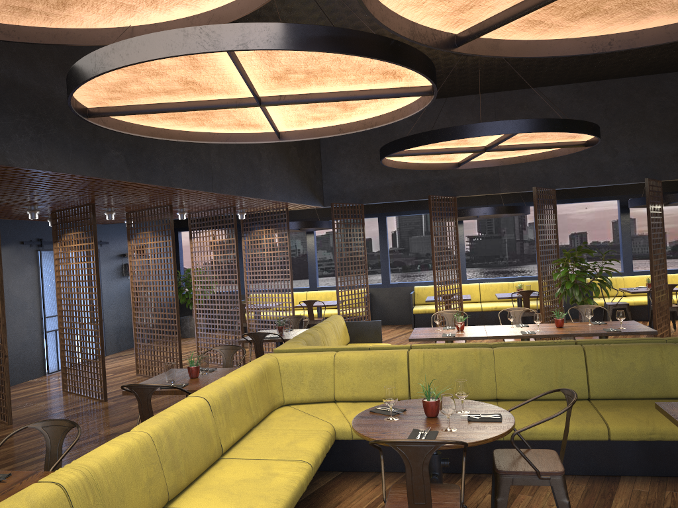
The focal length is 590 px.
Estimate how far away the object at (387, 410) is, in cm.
390.7
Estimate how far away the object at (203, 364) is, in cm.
555.3
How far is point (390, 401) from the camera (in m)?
3.68
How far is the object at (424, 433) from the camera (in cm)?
337.4
